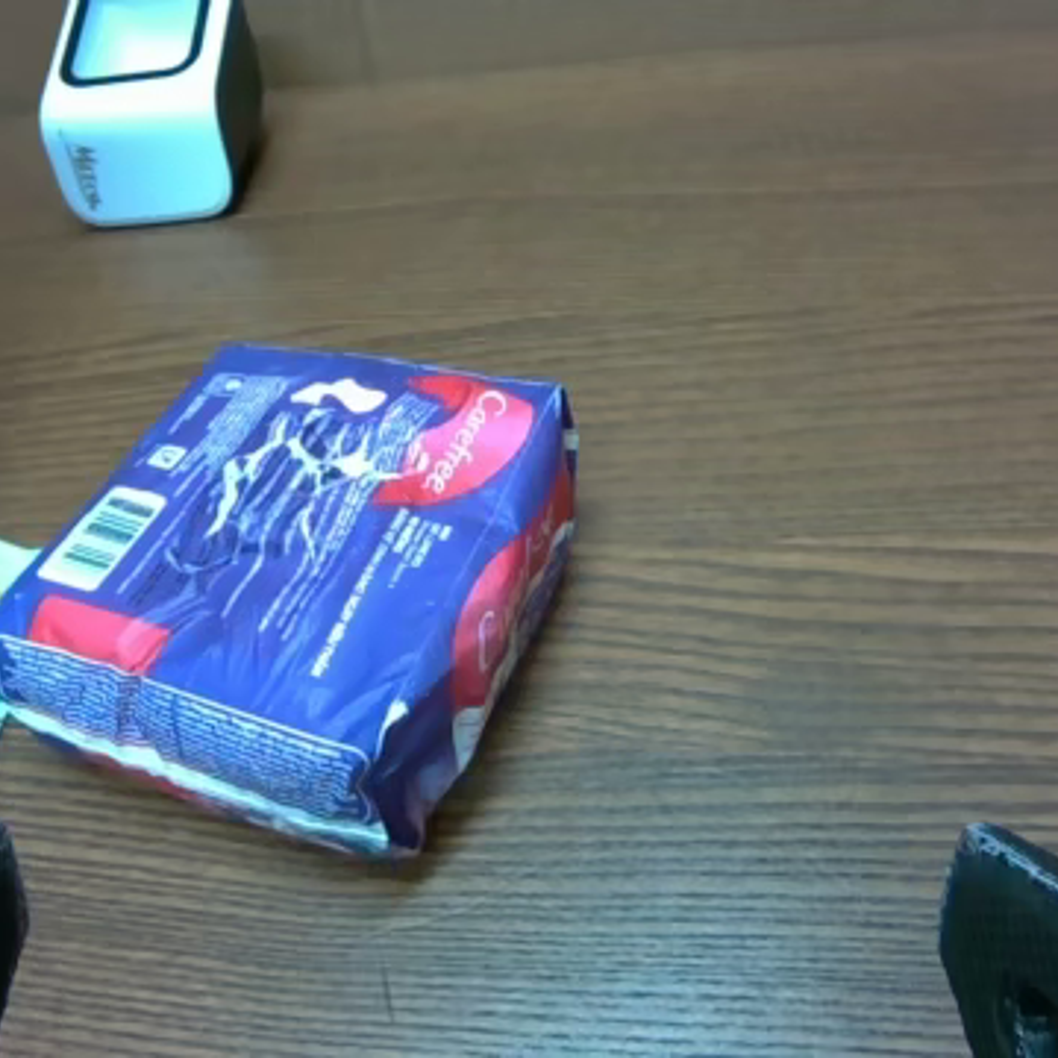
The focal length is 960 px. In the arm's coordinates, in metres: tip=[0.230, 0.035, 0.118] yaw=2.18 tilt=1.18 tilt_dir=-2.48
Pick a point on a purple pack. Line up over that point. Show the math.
Purple pack: pixel (260, 633)
Where the gripper would land: below the image
Error right in the image: about -0.060 m
Error up in the image: about 0.089 m
Image right, in the arm's axes = (cos(yaw), sin(yaw)) = (cos(2.18), sin(2.18)) = (-0.572, 0.820)
Image up, in the arm's axes = (-sin(yaw), cos(yaw)) = (-0.820, -0.572)
Move = error right * image right + error up * image up = -0.060 * (-0.572, 0.820) + 0.089 * (-0.820, -0.572) = (-0.039, -0.100) m
Target = tip + move = (0.230, 0.035) + (-0.039, -0.100) = (0.191, -0.065) m
Distance to move = sqrt((-0.039)^2 + (-0.100)^2) = 0.107 m
Lined up to begin with (within 0.02 m)? 0.107 >= 0.02, so no
